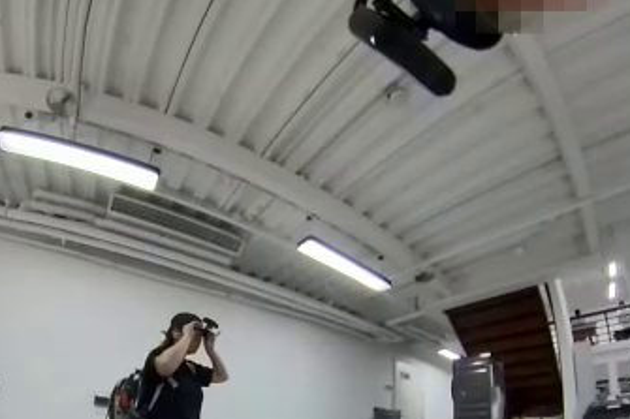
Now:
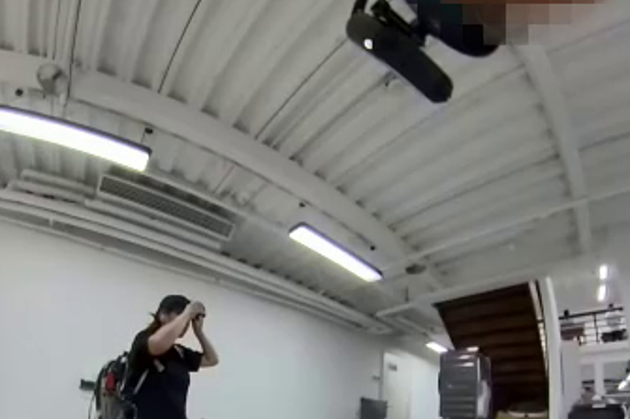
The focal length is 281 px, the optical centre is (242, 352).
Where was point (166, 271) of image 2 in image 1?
[177, 287]
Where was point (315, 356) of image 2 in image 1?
[326, 367]
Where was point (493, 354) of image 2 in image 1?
[506, 359]
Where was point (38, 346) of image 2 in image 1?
[52, 363]
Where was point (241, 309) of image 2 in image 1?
[252, 322]
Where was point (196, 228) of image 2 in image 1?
[206, 244]
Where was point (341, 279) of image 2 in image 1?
[350, 289]
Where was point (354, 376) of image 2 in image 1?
[367, 386]
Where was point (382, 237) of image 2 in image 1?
[390, 247]
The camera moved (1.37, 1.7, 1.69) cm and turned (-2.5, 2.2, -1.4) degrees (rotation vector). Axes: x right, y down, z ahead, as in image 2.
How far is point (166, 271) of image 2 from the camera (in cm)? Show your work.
In image 1: (177, 287)
Lens distortion: small
With the camera's turn undone = (177, 287) rotated by (2.5, -2.2, 1.4) degrees = (167, 272)
Disparity in x = 167 − 166 = 1 px, too small to triangulate
Estimated depth ≈ 296.5 cm
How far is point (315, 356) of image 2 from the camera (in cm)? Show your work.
In image 1: (326, 367)
Lens distortion: small
With the camera's turn undone = (326, 367) rotated by (2.5, -2.2, 1.4) degrees = (314, 357)
Disparity in x = 314 − 315 = -1 px, too small to triangulate
Estimated depth ≈ 389.5 cm
